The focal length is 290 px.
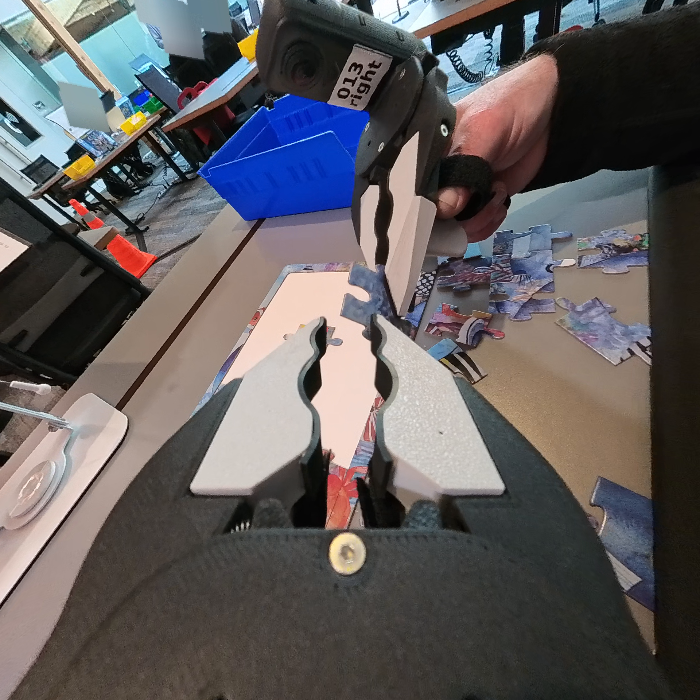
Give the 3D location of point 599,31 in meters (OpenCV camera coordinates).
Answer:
(0.160, -0.205, 0.189)

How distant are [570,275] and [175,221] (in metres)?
4.063

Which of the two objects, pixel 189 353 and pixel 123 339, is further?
pixel 123 339

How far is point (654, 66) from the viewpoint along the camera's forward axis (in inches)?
7.31

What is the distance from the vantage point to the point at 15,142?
4.626 m

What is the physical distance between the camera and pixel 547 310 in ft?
0.746

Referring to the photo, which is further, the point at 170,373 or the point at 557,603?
the point at 170,373

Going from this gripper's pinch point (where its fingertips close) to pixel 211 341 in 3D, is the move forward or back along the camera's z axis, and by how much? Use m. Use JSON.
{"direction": "forward", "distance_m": 0.232}

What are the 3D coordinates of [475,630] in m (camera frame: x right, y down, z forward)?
(0.018, 0.039, 0.041)

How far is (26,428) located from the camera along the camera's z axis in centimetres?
209.7

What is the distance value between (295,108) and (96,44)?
277.49 inches

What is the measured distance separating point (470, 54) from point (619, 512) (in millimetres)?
2981

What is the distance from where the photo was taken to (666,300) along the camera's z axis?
0.188 metres

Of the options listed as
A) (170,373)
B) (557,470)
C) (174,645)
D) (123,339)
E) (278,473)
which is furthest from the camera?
(123,339)

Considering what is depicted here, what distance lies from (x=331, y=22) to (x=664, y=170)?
28.0cm

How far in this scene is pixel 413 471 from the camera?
67mm

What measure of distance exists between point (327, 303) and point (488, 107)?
212 millimetres

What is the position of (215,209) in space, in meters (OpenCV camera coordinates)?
(-1.387, -1.455, 3.033)

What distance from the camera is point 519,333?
0.226 m

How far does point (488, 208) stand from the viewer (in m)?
0.211

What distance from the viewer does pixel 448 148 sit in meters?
0.187

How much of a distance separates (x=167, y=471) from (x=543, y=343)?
0.238 meters

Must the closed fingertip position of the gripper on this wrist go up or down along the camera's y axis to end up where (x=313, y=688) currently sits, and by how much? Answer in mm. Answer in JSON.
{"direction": "down", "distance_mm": 58}

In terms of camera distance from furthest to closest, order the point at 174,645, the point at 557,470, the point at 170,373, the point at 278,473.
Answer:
1. the point at 170,373
2. the point at 557,470
3. the point at 278,473
4. the point at 174,645

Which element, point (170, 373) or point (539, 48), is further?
point (170, 373)

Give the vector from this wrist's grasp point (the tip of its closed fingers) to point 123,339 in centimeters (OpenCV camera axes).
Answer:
(-38.0, -0.2, 34.0)

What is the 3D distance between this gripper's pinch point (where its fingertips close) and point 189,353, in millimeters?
321
